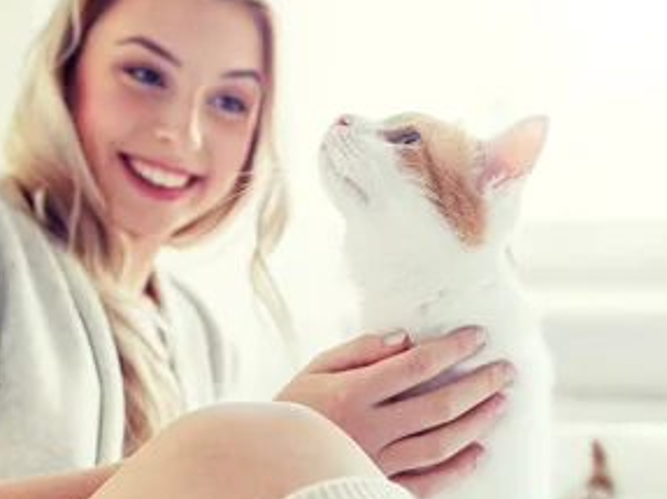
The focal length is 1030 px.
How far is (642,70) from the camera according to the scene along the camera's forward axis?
1780 millimetres

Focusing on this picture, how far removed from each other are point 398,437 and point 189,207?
42 centimetres

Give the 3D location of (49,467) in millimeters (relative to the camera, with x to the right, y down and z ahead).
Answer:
(-241, 186, 874)

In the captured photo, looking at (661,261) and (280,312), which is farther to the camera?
(661,261)

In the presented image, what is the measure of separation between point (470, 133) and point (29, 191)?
0.43 metres

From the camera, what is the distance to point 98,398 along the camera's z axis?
949mm

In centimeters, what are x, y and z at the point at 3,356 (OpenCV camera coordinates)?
(-28, 9, 87)

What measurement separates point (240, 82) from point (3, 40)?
2.37 feet

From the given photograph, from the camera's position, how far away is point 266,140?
44.7 inches

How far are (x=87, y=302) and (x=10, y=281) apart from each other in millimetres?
86

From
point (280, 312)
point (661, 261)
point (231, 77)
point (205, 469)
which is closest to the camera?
point (205, 469)

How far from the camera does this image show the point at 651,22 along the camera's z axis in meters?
1.75

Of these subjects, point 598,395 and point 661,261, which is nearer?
point 598,395

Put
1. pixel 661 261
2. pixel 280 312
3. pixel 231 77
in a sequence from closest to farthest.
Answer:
pixel 231 77 < pixel 280 312 < pixel 661 261

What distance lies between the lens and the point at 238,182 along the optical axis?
3.94 feet

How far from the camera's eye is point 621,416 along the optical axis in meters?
1.42

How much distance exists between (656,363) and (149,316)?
0.73m

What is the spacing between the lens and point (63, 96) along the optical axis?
107 centimetres

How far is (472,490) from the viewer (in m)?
0.84

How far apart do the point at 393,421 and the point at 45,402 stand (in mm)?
304

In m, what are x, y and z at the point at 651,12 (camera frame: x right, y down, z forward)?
(0.53, -0.40, 1.75)

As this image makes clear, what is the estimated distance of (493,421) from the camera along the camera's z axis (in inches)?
33.6

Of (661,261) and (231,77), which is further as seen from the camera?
(661,261)
